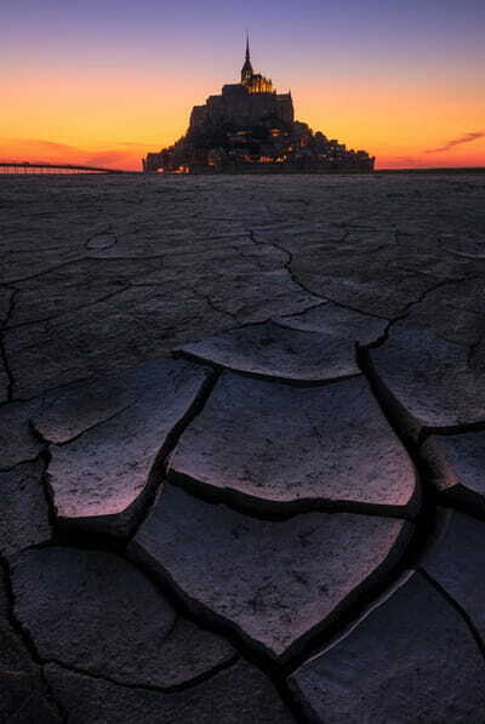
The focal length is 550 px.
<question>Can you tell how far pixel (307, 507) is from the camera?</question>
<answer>0.610 m</answer>
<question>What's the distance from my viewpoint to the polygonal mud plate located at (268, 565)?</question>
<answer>0.607 m</answer>
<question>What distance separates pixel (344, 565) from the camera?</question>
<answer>0.606 m</answer>
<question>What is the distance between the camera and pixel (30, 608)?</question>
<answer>0.605 m</answer>
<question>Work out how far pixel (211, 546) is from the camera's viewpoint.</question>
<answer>0.608 m</answer>
